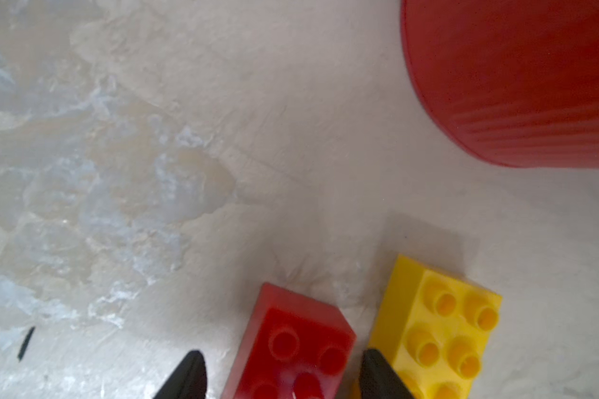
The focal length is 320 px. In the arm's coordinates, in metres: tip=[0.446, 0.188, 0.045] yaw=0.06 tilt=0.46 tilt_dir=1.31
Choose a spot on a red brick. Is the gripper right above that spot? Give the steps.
Red brick: pixel (291, 393)
Spot straight below the gripper: (283, 365)
Error right in the picture ≈ 0.003 m
Error up in the picture ≈ -0.010 m
Picture right, in the arm's axes = (cos(yaw), sin(yaw)) = (cos(0.06), sin(0.06)) = (0.998, 0.060)
Picture up, in the arm's axes = (-sin(yaw), cos(yaw)) = (-0.060, 0.998)
Move = error right × picture right + error up × picture up = 0.003 × (0.998, 0.060) + (-0.010) × (-0.060, 0.998) = (0.004, -0.010) m
Goal = tip + move = (0.446, 0.188) + (0.004, -0.010) = (0.450, 0.178) m
Distance to move = √(0.004² + (-0.010)²) = 0.011 m
Lined up (within 0.02 m)? 0.011 < 0.02, so yes
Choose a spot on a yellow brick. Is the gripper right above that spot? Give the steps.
Yellow brick: pixel (440, 342)
Spot straight below the gripper: (283, 365)
Error right in the picture ≈ 0.055 m
Error up in the picture ≈ 0.002 m
Picture right, in the arm's axes = (cos(yaw), sin(yaw)) = (cos(0.06), sin(0.06)) = (0.998, 0.060)
Picture up, in the arm's axes = (-sin(yaw), cos(yaw)) = (-0.060, 0.998)
Move = error right × picture right + error up × picture up = 0.055 × (0.998, 0.060) + 0.002 × (-0.060, 0.998) = (0.055, 0.005) m
Goal = tip + move = (0.446, 0.188) + (0.055, 0.005) = (0.501, 0.193) m
Distance to move = √(0.055² + 0.005²) = 0.055 m
Lined up (within 0.02 m)? 0.055 ≥ 0.02, so no
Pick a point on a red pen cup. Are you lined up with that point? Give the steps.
Red pen cup: pixel (573, 32)
Spot straight below the gripper: (283, 365)
Error right in the picture ≈ 0.055 m
Error up in the picture ≈ 0.082 m
Picture right, in the arm's axes = (cos(yaw), sin(yaw)) = (cos(0.06), sin(0.06)) = (0.998, 0.060)
Picture up, in the arm's axes = (-sin(yaw), cos(yaw)) = (-0.060, 0.998)
Move = error right × picture right + error up × picture up = 0.055 × (0.998, 0.060) + 0.082 × (-0.060, 0.998) = (0.050, 0.085) m
Goal = tip + move = (0.446, 0.188) + (0.050, 0.085) = (0.496, 0.273) m
Distance to move = √(0.050² + 0.085²) = 0.099 m
Lined up (within 0.02 m)? 0.099 ≥ 0.02, so no
